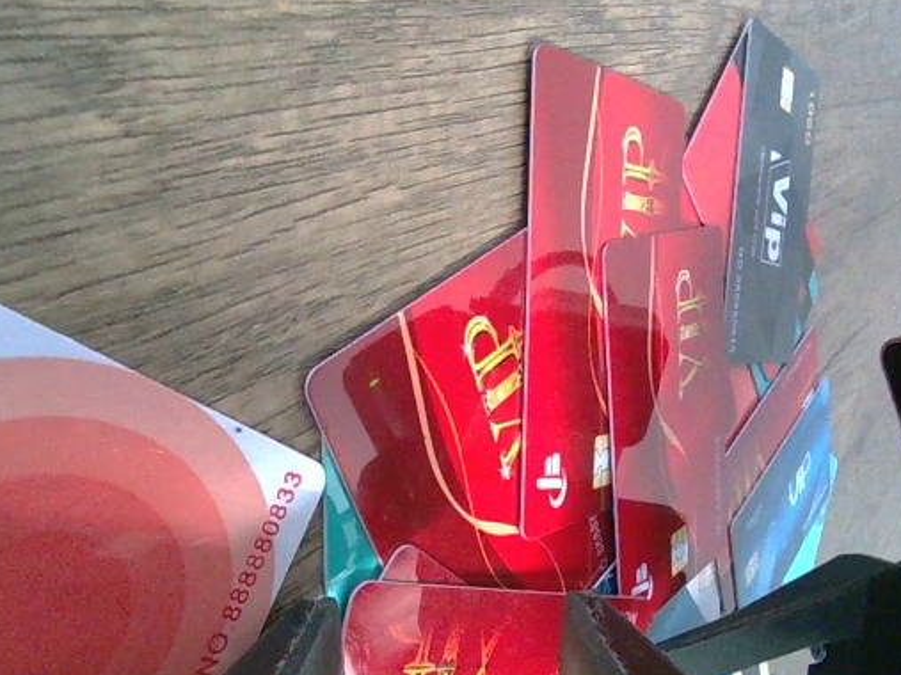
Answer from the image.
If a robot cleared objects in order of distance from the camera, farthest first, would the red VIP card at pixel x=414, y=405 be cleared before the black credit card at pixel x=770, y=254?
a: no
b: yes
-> a: no
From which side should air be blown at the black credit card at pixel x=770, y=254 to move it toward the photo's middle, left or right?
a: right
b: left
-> a: right
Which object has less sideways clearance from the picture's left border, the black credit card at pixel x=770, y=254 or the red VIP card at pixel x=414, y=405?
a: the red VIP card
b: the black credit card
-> a: the red VIP card
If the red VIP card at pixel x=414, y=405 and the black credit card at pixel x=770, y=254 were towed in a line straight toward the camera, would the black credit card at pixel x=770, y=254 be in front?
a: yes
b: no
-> b: no
